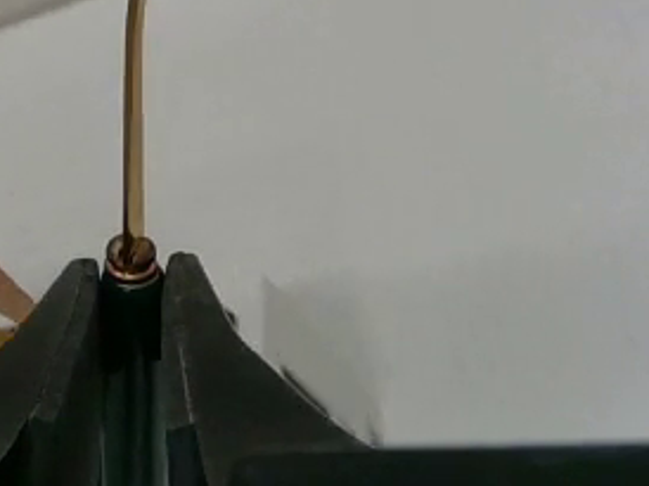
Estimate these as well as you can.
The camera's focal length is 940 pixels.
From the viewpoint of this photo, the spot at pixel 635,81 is 477 mm away.
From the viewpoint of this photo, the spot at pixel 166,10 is 646 mm away.
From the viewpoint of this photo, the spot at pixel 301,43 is 578 mm away.
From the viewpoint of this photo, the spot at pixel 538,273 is 446 mm away.
